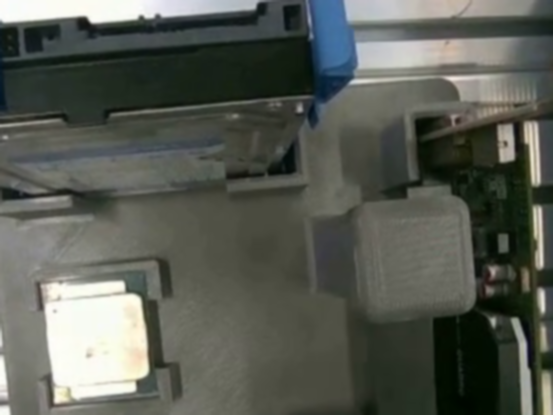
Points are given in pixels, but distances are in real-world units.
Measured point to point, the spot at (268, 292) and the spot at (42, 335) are 10.4 centimeters apart.
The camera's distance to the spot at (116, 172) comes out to 20.8 centimeters.
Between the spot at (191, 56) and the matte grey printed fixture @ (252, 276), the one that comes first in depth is the spot at (191, 56).
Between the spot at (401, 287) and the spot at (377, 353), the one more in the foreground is the spot at (401, 287).
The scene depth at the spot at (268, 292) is 28.4 centimeters.
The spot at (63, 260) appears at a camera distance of 27.8 centimeters.
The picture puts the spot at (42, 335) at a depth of 27.5 centimeters.
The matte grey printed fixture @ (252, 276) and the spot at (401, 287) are 14.2 centimeters apart.
